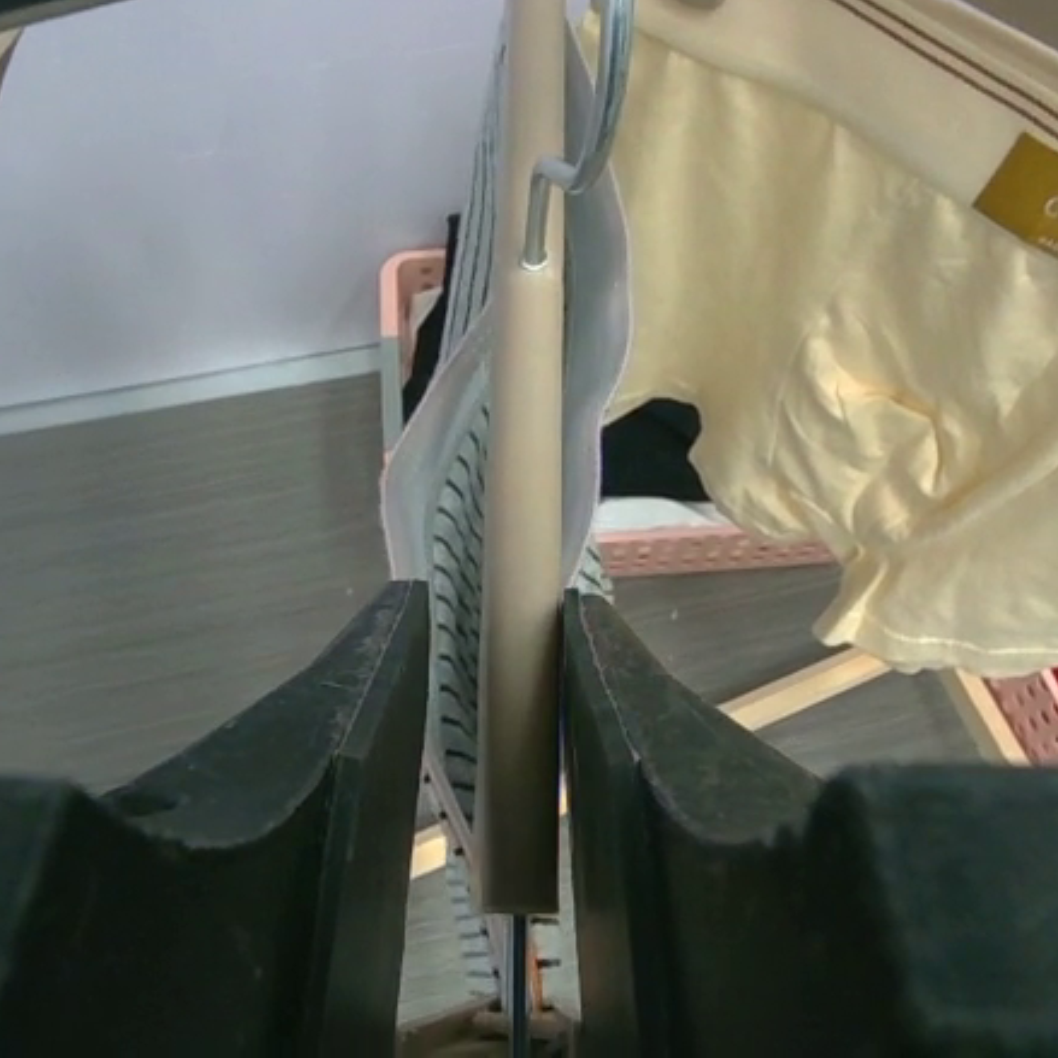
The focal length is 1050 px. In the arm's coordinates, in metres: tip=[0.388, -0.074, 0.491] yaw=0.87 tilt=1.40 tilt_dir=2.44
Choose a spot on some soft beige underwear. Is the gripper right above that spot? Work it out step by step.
Soft beige underwear: at (1032, 357)
Going straight down, the gripper lands at: (485, 610)
Offset right in the picture ≈ 0.155 m
Offset up in the picture ≈ 0.119 m
Picture right, in the arm's axes = (cos(yaw), sin(yaw)) = (cos(0.87), sin(0.87)) = (0.645, 0.764)
Picture up, in the arm's axes = (-sin(yaw), cos(yaw)) = (-0.764, 0.645)
Move = offset right × picture right + offset up × picture up = 0.155 × (0.645, 0.764) + 0.119 × (-0.764, 0.645) = (0.009, 0.195) m
New position = tip + move = (0.388, -0.074) + (0.009, 0.195) = (0.397, 0.121) m
Distance to move = √(0.009² + 0.195²) = 0.195 m
Lined up (within 0.02 m)? 0.195 ≥ 0.02, so no
